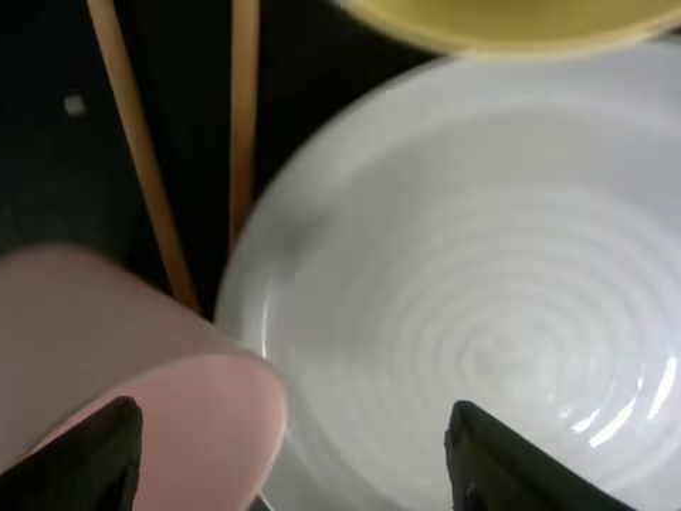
What lateral offset separates the white plate located at [491, 260] from the gripper's fingertips? (in m)
Right 0.062 m
What's the depth to the white plate located at [491, 260]? (in m)
0.142 m
In the picture from the camera on the wrist, what's the up/down difference between the white plate located at [491, 260] and the gripper's direction line? (in m)
Up 0.011 m
